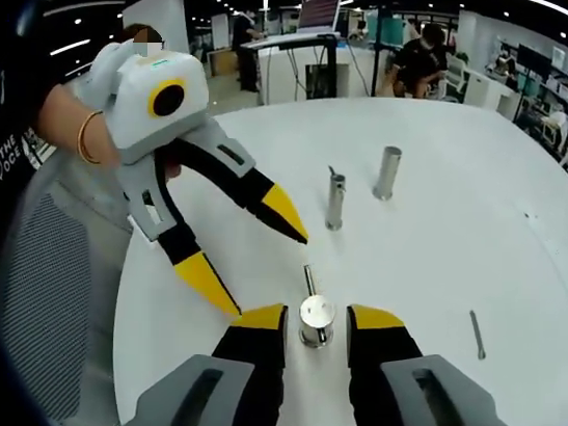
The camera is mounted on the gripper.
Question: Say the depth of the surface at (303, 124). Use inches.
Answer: 16 in

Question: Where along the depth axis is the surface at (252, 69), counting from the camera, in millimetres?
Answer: 2913 mm

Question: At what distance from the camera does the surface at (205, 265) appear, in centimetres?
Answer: 13 cm

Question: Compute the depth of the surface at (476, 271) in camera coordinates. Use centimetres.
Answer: 16 cm

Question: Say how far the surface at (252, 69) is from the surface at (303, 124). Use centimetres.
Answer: 331 cm

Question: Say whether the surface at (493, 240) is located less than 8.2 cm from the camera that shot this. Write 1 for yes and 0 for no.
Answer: 0

